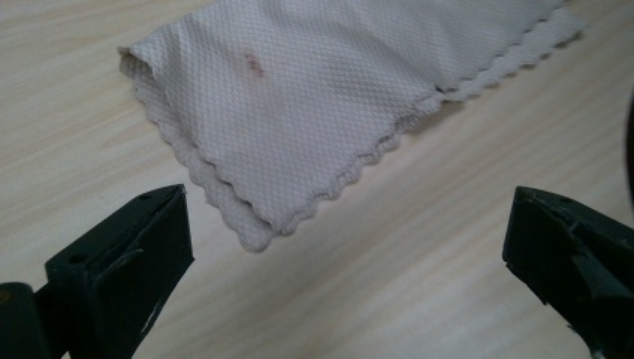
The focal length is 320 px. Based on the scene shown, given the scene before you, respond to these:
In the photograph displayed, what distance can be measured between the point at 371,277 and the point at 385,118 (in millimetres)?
81

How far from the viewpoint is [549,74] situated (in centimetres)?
18.8

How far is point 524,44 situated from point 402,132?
0.10 meters

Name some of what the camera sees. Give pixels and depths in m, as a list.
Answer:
- cloth (314, 96): 0.174 m
- small reddish stain (254, 63): 0.177 m

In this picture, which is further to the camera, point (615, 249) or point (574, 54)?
point (574, 54)

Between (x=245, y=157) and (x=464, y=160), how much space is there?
11.2 centimetres

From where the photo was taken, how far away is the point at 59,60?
171mm

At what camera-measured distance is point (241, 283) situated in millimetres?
144

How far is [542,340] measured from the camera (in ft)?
0.47

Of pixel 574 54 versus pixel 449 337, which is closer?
pixel 449 337

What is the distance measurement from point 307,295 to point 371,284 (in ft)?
0.10

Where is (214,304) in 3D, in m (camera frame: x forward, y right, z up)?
(0.141, -0.044, -0.055)

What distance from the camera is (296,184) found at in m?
0.16

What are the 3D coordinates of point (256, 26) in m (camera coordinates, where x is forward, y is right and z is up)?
(0.185, -0.034, 0.088)

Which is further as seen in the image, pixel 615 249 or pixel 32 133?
pixel 32 133

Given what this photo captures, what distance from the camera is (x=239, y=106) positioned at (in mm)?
169

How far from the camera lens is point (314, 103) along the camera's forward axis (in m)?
0.17

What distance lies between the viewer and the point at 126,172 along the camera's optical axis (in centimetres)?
15.6
